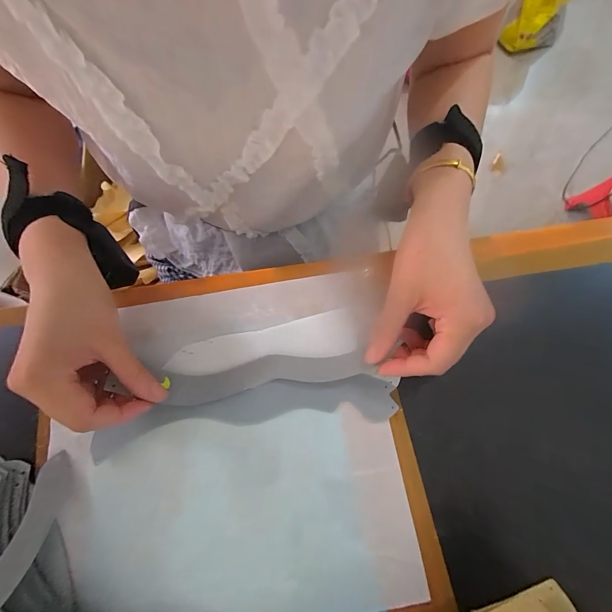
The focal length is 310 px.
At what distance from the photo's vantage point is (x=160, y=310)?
273mm

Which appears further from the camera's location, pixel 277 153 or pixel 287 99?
pixel 277 153

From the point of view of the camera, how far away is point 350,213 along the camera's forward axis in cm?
39.5

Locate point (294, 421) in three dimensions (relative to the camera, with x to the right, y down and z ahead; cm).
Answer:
(-0.9, 9.5, 25.2)

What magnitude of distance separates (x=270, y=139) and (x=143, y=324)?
18.5cm

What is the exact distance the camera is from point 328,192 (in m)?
0.33

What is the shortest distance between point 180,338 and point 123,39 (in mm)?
200

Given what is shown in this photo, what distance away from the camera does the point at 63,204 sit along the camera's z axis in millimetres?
245

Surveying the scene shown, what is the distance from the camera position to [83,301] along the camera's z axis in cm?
21.6

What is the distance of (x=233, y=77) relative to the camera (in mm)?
183

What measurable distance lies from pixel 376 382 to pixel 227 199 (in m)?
0.21

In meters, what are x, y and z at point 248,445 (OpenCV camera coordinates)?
(-0.046, 0.113, 0.247)

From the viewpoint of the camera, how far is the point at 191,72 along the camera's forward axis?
180 mm

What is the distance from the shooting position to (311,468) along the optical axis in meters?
0.24

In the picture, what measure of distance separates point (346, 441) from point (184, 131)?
0.26m

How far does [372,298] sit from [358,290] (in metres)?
0.01

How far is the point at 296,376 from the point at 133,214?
32.8 cm

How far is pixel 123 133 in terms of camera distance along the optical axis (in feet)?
0.67

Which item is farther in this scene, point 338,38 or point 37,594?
point 37,594

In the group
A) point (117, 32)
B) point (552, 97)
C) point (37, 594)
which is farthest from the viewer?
point (552, 97)

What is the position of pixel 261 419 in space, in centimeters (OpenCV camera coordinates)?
(-3.6, 9.4, 25.2)

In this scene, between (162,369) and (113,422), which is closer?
(113,422)

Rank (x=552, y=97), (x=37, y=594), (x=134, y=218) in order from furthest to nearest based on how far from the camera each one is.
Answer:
1. (x=552, y=97)
2. (x=134, y=218)
3. (x=37, y=594)
